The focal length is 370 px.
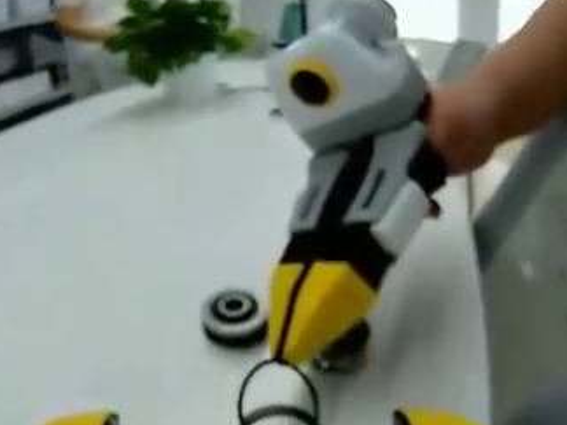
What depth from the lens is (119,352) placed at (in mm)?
209

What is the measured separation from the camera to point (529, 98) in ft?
0.721

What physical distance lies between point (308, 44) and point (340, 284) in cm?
12.0

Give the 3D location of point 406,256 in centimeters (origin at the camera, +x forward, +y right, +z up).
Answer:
(30.4, 10.6, -3.6)

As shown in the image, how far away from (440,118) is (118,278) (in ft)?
0.858

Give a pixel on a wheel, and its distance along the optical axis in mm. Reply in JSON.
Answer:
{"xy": [233, 319], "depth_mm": 216}

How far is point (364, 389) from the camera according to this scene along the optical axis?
189 millimetres

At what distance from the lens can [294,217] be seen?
0.212m

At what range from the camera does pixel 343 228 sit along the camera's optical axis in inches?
6.80

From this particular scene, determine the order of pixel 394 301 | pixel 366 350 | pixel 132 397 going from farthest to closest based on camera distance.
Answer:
1. pixel 394 301
2. pixel 366 350
3. pixel 132 397

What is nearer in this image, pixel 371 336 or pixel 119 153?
pixel 371 336

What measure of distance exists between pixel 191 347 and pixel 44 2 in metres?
2.512

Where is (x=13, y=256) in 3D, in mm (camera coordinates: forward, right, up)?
(303, -273, -40)

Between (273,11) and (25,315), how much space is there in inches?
204.03

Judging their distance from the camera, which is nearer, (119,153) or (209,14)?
(119,153)

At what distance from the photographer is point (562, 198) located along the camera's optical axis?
0.268 meters

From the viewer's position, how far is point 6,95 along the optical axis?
1.874 metres

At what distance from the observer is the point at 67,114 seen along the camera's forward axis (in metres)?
0.976
